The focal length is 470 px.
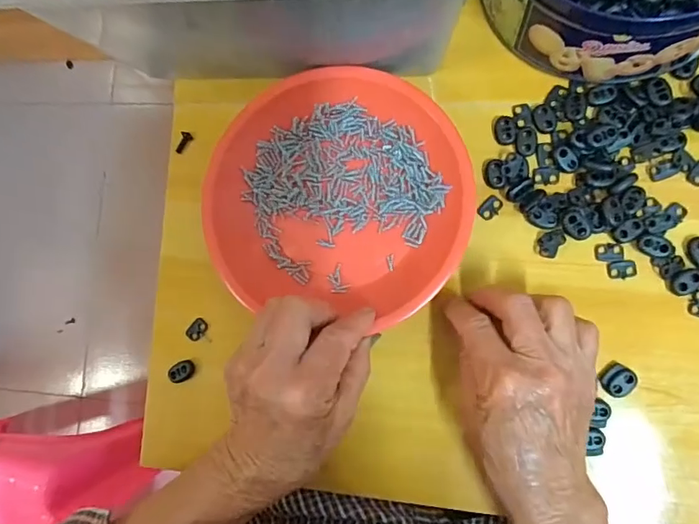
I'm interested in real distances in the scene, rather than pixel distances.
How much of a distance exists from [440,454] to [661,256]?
211 millimetres

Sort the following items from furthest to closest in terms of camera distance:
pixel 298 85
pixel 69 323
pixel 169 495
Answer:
pixel 69 323
pixel 298 85
pixel 169 495

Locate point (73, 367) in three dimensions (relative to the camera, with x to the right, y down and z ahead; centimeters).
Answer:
(-53.4, 20.4, 90.9)

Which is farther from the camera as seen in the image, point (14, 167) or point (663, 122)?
point (14, 167)

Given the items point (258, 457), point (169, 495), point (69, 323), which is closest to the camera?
point (258, 457)

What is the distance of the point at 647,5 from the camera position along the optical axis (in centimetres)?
27.6

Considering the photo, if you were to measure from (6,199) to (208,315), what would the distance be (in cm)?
84.8

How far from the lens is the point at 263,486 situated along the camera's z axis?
0.282 m

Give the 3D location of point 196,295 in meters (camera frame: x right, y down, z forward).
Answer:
(-0.122, 0.027, 0.375)

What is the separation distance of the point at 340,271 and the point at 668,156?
0.244 meters

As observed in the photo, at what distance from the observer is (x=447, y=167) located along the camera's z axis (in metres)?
0.335

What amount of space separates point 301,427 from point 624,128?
295mm

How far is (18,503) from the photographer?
1.929 ft

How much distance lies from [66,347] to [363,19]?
0.882m

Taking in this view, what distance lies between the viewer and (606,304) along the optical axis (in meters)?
0.334

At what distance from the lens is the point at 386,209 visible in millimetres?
353

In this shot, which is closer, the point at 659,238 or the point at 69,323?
the point at 659,238

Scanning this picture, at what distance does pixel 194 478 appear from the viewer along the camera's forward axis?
304mm

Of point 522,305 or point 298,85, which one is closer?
point 522,305

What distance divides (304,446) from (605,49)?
307 millimetres

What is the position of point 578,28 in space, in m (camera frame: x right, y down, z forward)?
(0.142, -0.145, 0.292)

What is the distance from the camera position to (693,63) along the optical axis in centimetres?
32.6

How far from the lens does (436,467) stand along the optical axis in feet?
1.165
